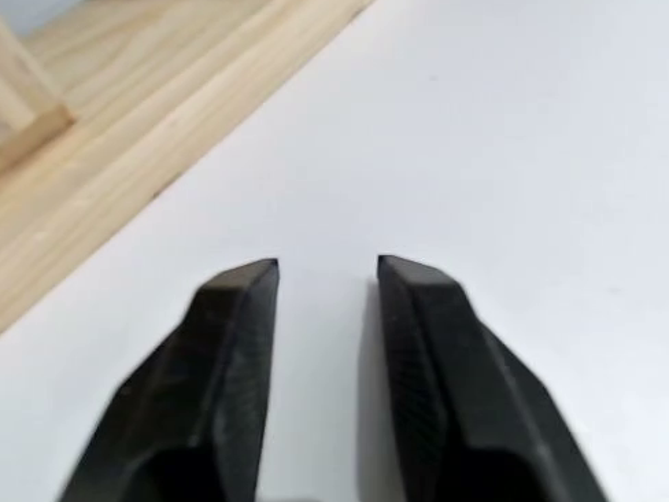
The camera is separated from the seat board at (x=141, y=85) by 144 millimeters.
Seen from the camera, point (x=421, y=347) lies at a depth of 65 millimeters.
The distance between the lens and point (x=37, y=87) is 125 millimeters.
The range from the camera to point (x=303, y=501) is 76 millimeters.
